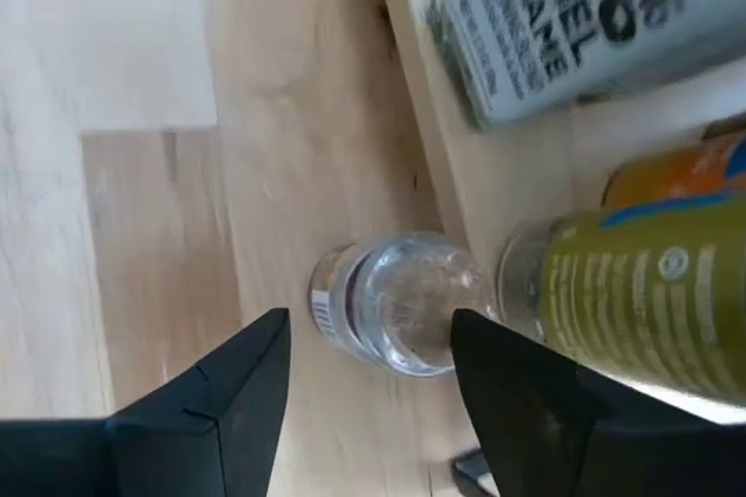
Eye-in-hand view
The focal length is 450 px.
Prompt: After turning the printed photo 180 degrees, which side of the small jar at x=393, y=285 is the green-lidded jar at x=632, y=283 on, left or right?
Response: left

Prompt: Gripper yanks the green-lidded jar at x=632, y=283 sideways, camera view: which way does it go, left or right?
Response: left

